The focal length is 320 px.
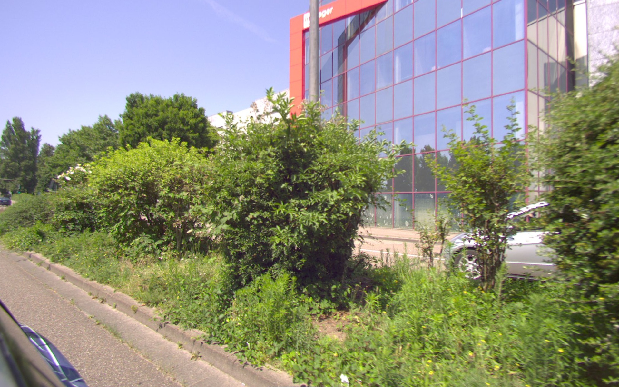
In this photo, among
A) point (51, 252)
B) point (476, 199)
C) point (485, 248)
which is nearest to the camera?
point (476, 199)

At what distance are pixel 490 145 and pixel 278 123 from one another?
239cm

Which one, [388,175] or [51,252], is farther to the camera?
[51,252]

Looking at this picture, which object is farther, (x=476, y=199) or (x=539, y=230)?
(x=476, y=199)

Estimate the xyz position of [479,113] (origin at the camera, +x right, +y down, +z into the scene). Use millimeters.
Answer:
(1768, -782, 3254)

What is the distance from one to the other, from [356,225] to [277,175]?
967 mm

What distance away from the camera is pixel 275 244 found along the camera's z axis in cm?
1202

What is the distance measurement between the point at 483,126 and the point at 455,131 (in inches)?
15.2

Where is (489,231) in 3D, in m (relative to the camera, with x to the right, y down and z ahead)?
(1.90, 0.39, 3.30)

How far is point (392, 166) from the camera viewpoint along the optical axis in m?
2.95

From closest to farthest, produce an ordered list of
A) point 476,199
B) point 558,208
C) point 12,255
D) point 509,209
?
point 558,208
point 509,209
point 476,199
point 12,255

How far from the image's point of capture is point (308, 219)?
10.5 ft

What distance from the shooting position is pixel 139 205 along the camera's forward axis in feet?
19.2

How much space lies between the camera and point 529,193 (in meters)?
2.98

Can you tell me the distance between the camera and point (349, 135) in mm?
3169

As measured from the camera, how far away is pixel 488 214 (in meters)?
3.28

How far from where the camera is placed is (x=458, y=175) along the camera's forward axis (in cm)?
360

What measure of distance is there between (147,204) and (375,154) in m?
4.99

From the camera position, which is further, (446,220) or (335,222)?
(446,220)

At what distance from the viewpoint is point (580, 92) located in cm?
235

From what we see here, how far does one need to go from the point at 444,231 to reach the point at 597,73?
1.84 metres

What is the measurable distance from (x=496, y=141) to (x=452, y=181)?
2.09 feet

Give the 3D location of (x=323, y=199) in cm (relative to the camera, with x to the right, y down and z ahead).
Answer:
(19, 7, 327)
